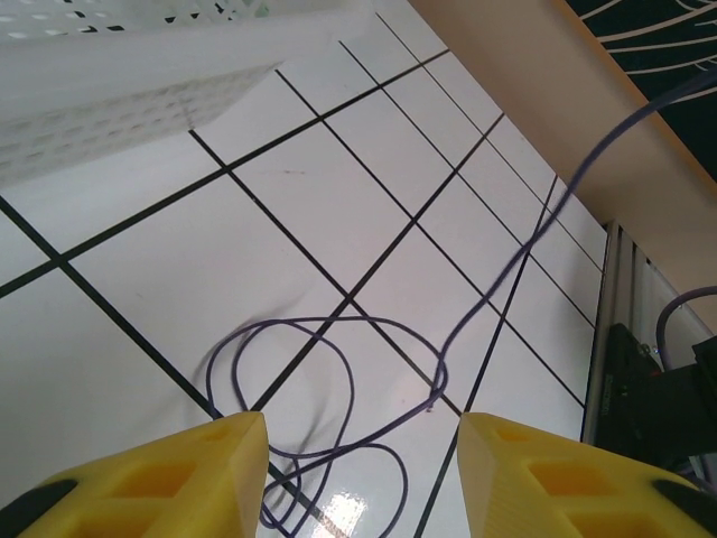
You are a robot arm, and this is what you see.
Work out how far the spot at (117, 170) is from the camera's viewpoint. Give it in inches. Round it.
Approximately 8 in.
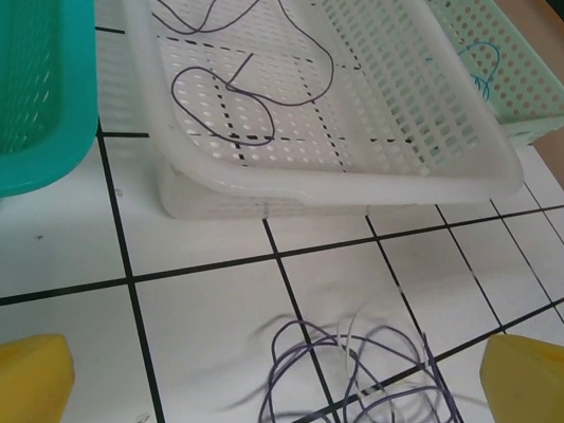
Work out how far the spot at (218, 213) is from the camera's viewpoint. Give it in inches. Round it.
Approximately 10 in.
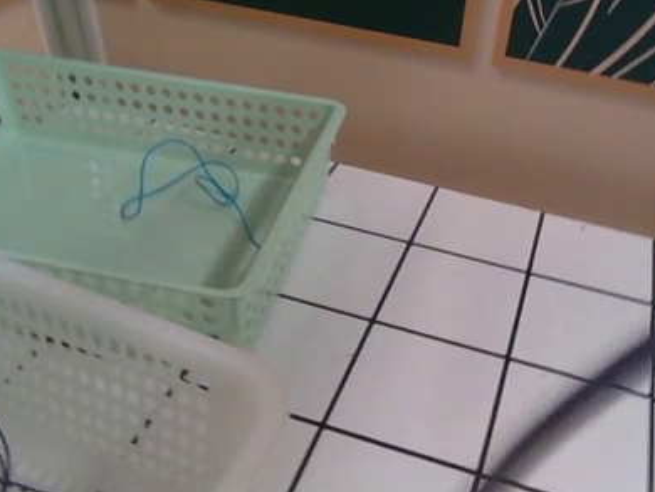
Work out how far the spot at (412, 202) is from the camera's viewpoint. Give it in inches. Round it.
Approximately 24 in.
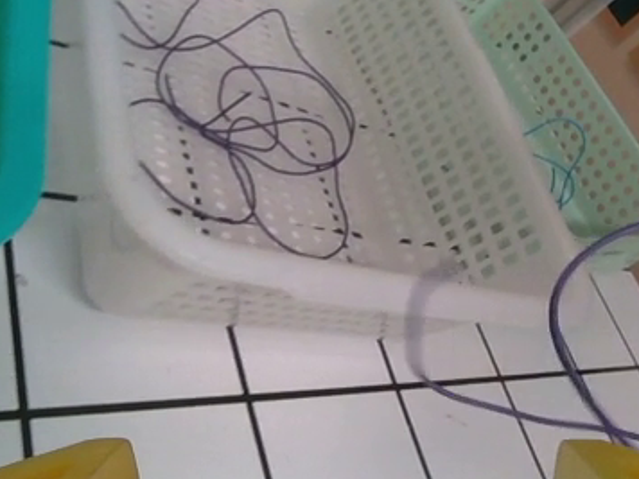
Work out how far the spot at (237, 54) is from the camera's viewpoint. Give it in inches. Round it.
Approximately 18 in.
